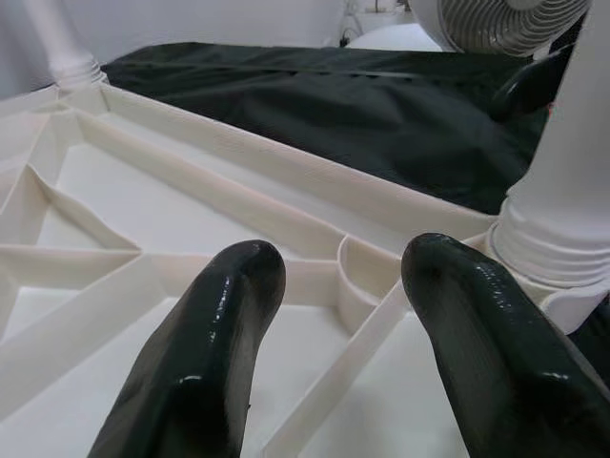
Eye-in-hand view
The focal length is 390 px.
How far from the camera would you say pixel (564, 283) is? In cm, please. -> 14.0 cm
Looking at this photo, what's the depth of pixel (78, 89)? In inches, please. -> 13.5 in
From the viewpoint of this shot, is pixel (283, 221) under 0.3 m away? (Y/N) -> Y
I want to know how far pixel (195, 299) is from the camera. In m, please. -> 0.068 m
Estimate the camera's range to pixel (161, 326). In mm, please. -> 67 mm
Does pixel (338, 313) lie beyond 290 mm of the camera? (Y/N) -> N
